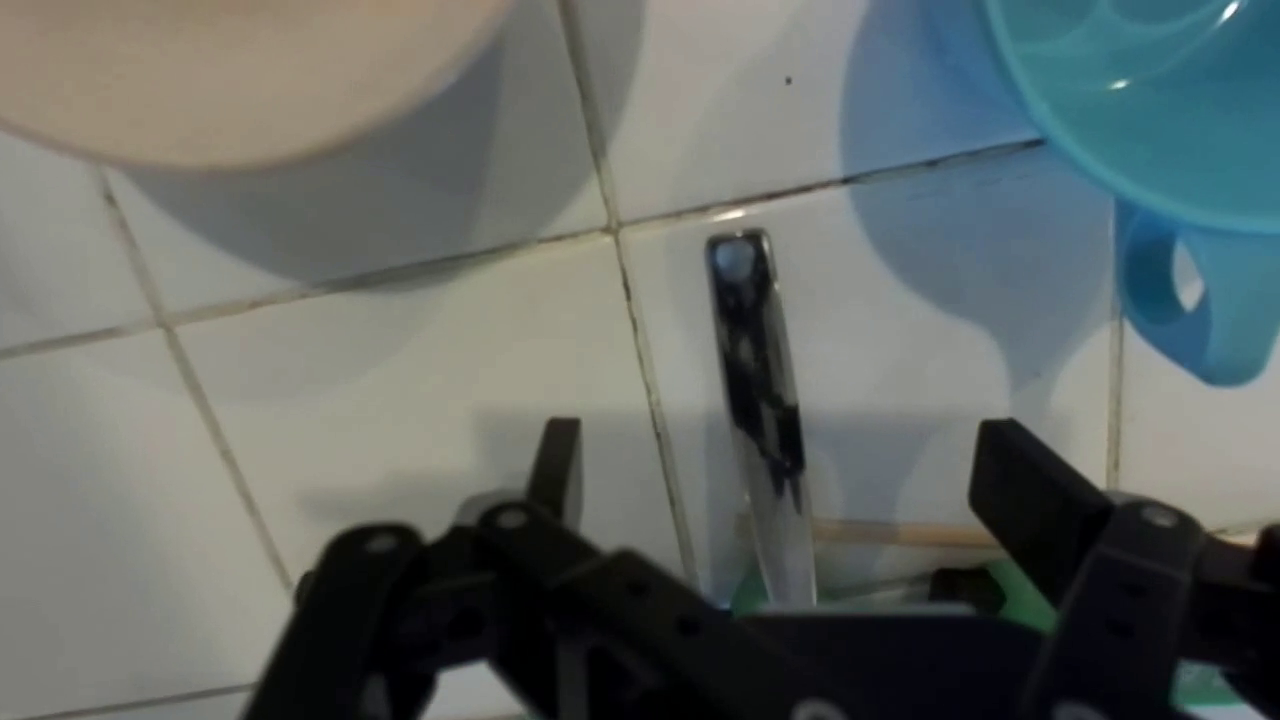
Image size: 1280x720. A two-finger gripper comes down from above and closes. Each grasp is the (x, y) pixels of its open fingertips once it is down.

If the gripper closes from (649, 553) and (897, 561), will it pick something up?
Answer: Yes

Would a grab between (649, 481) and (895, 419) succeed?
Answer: Yes

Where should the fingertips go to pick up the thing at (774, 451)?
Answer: [[708, 453], [829, 429]]

